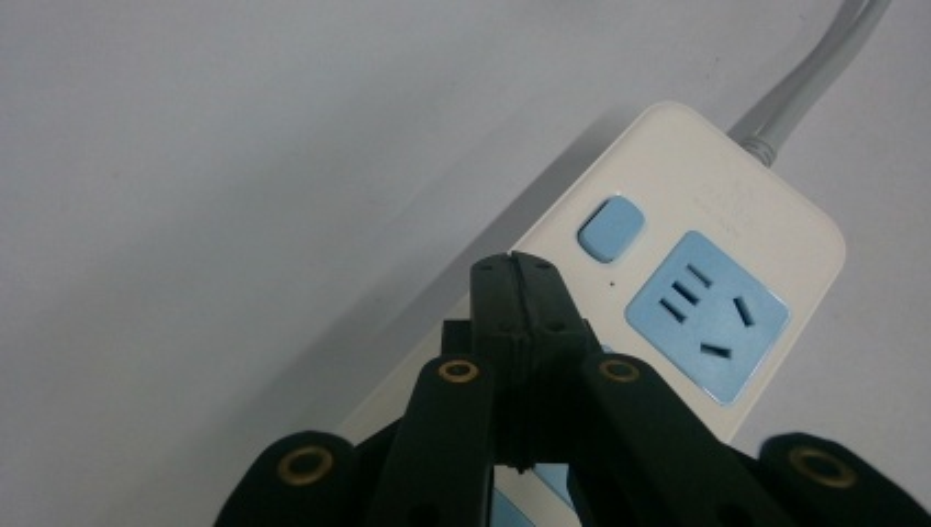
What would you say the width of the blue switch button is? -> 1.2 cm
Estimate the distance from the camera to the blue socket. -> 12.0 cm
